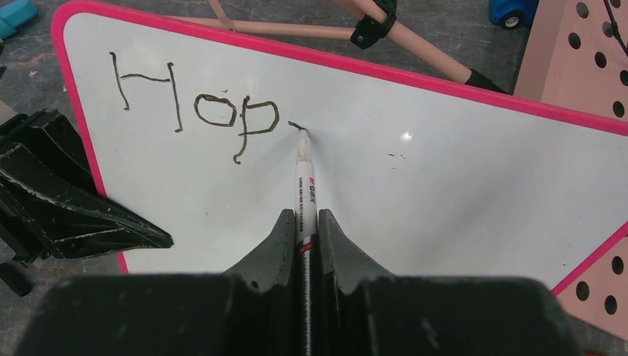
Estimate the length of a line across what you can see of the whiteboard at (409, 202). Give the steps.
True size ≈ 34.7 cm
Opposite edges: (81, 129), (602, 245)
Size in the image = √((602 - 81)² + (245 - 129)²) = 534 px
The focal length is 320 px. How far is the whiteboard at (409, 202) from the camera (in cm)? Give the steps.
Depth = focal length · true size / size in the image = 320 · 34.7 / 534 = 20.8 cm
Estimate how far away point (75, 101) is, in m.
0.196
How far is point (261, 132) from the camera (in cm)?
19.0
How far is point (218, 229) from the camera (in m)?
0.246
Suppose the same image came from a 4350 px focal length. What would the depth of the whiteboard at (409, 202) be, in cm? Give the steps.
Depth = focal length · true size / size in the image = 4350 · 34.7 / 534 = 282.7 cm
